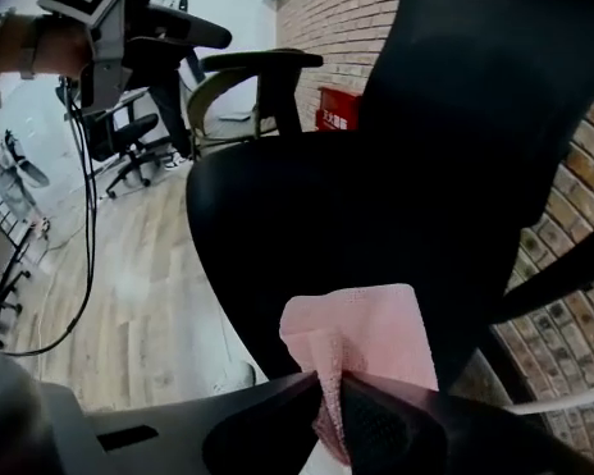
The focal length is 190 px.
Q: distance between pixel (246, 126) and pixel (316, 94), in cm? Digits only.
71.3
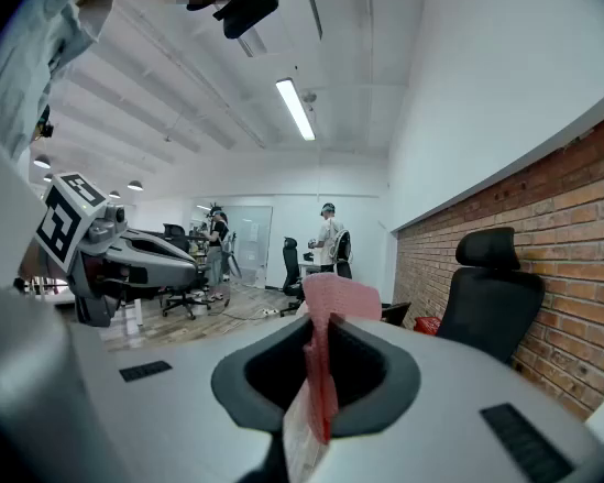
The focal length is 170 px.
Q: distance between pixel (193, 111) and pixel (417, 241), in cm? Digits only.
460.4
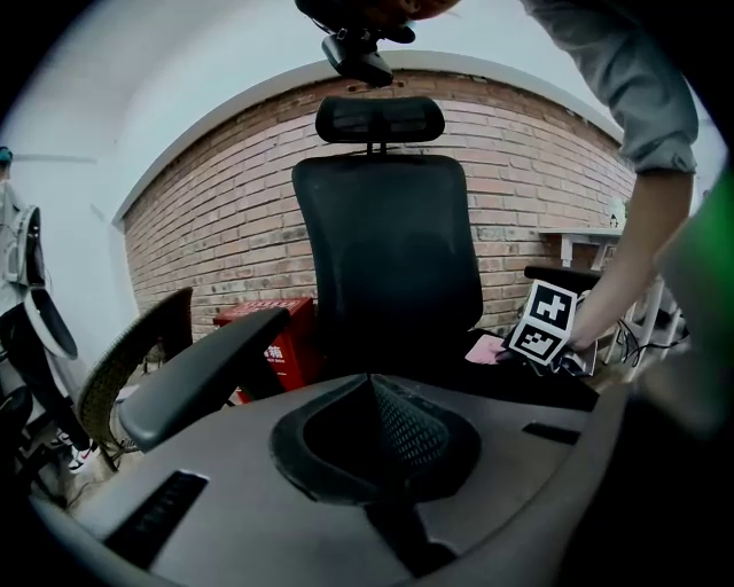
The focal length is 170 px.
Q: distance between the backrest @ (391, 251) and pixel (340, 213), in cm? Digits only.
16.8
